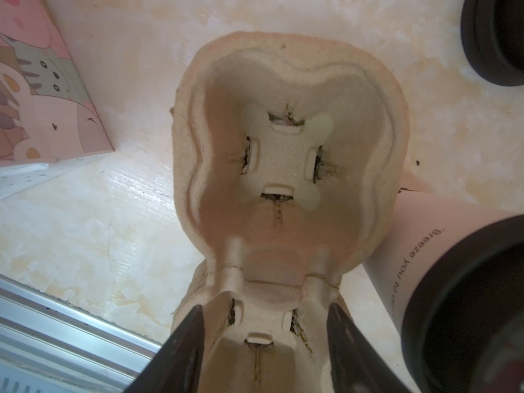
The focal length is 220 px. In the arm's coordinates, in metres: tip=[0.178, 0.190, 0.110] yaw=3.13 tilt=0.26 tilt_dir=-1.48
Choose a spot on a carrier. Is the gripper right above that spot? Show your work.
Carrier: pixel (287, 44)
Spot straight below the gripper: (263, 282)
Error right in the image ≈ 0.010 m
Error up in the image ≈ 0.105 m
Image right, in the arm's axes = (cos(yaw), sin(yaw)) = (cos(3.13), sin(3.13)) = (-1.000, 0.012)
Image up, in the arm's axes = (-sin(yaw), cos(yaw)) = (-0.012, -1.000)
Move = error right × image right + error up × image up = 0.010 × (-1.000, 0.012) + 0.105 × (-0.012, -1.000) = (-0.011, -0.105) m
Goal = tip + move = (0.178, 0.190) + (-0.011, -0.105) = (0.167, 0.085) m
Distance to move = √((-0.011)² + (-0.105)²) = 0.106 m
Lined up (within 0.02 m)? 0.106 ≥ 0.02, so no
